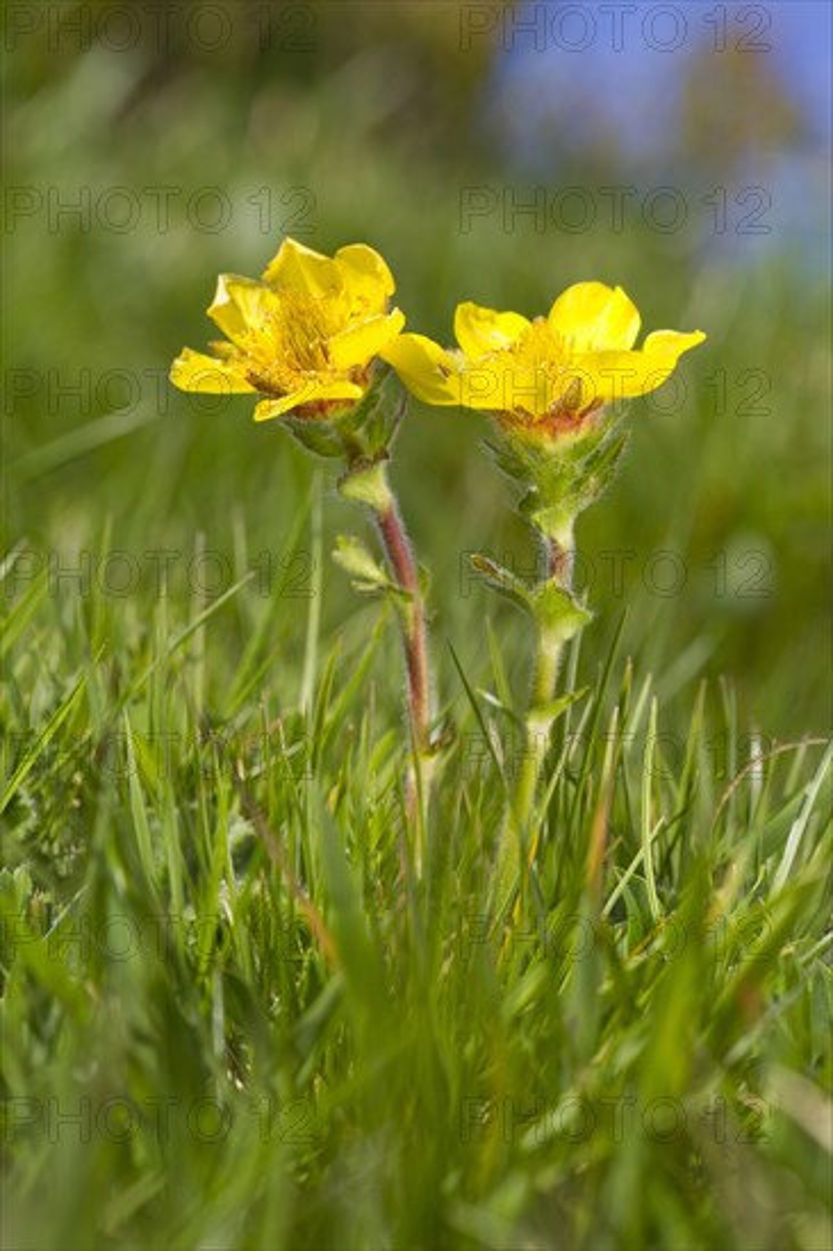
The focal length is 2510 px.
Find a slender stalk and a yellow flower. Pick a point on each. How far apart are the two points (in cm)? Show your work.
Slender stalk: at (533, 740), depth ≈ 26.8 cm
Yellow flower: at (542, 360), depth ≈ 27.7 cm
Offset in the image plane ≈ 4.1 cm
Depth offset = 27.7 − 26.8 = 0.9 cm
Straight-line distance = √(offset in the image plane² + depth offset²) = √(4.1² + 0.9²) = 4.2 cm
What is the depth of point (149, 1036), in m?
0.232
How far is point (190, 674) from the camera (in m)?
0.319
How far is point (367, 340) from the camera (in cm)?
26.4
